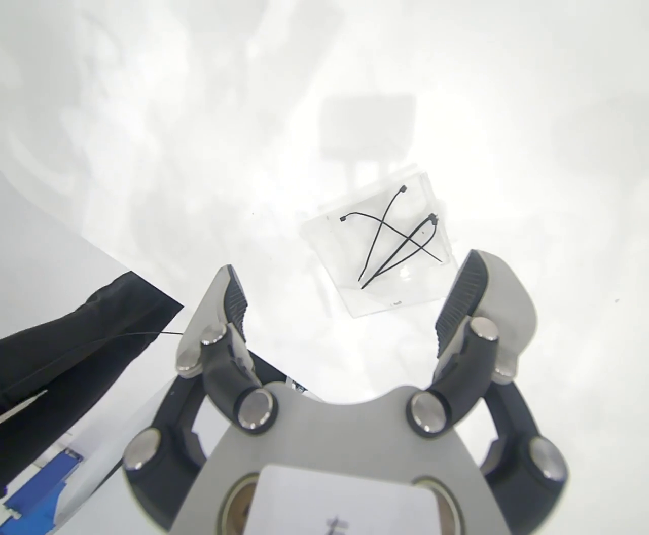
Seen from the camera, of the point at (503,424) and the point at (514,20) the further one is the point at (514,20).
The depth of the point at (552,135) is 14.4 centimeters.
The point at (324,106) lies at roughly 16.6 centimeters from the camera.
